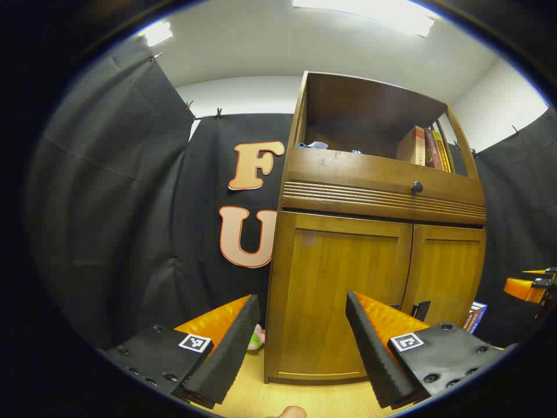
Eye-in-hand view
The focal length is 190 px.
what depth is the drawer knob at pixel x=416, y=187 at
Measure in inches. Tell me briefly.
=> That's 12.4 inches.
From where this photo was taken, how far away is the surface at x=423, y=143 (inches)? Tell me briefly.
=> Roughly 19.0 inches.
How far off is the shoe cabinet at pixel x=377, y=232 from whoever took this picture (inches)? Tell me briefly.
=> Depth: 12.9 inches.
